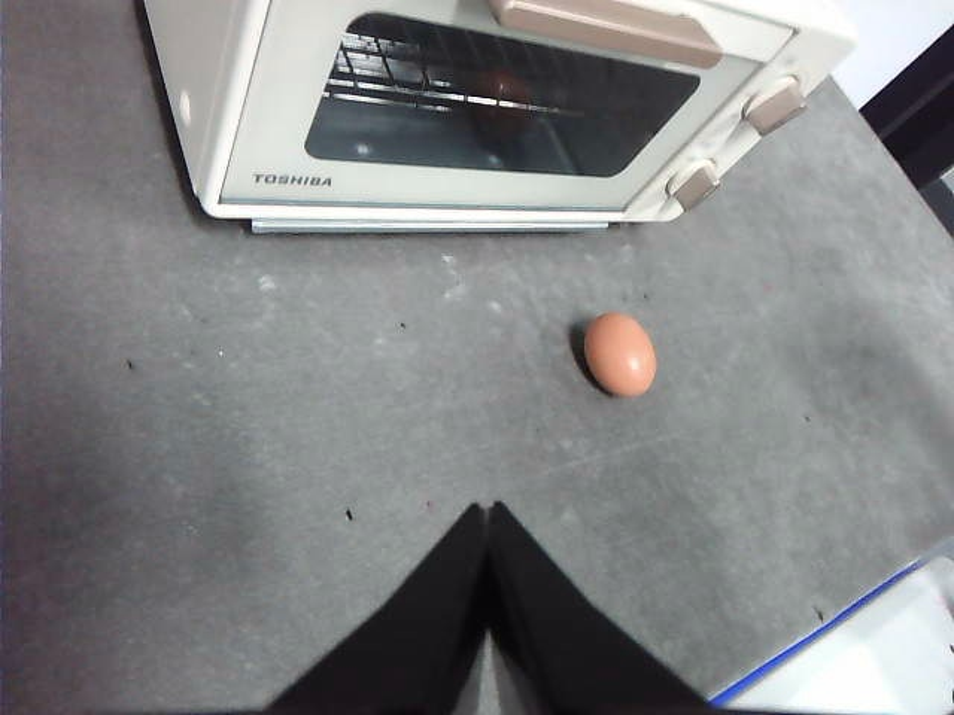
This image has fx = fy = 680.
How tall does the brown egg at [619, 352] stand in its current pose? 3.3 cm
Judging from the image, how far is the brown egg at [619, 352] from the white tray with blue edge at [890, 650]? 27.9 cm
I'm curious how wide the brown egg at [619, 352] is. 4.7 cm
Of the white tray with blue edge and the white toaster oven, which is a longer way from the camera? the white tray with blue edge
